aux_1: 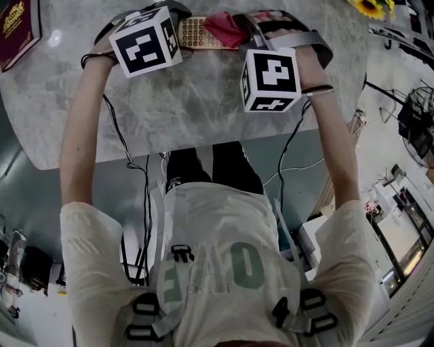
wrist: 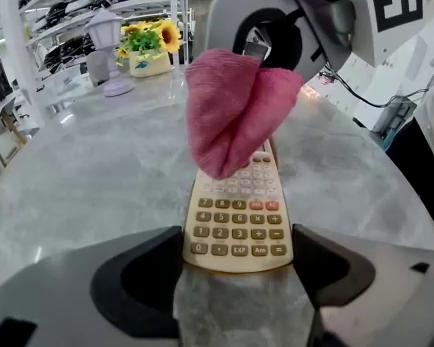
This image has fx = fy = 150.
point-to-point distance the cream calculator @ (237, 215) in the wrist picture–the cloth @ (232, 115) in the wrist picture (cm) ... 7
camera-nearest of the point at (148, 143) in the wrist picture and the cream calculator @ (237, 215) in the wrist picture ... cream calculator @ (237, 215) in the wrist picture
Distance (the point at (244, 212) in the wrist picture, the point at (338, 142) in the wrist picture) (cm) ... 21
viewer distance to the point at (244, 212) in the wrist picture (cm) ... 11
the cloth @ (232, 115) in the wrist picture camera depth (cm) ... 9
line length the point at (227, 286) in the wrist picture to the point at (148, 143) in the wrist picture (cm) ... 17
